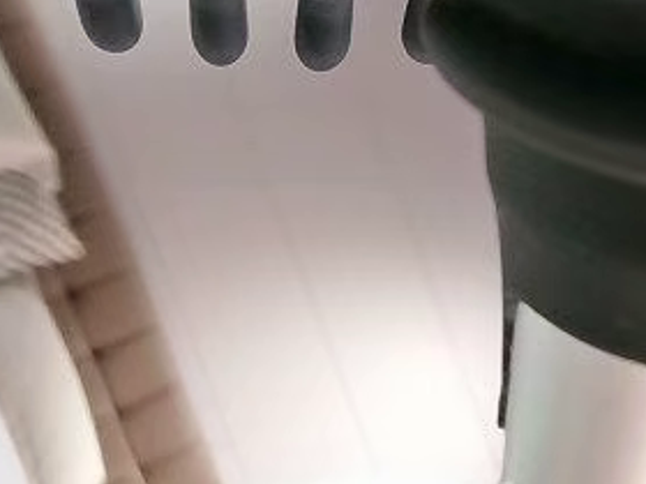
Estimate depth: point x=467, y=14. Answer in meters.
0.064 meters.
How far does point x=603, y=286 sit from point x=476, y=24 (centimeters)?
2.5 centimeters.
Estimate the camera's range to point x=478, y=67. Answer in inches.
2.5 inches.
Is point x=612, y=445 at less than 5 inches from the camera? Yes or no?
Yes.
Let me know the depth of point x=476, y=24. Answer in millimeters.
63 millimeters.
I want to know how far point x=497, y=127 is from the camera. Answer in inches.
2.6 inches.
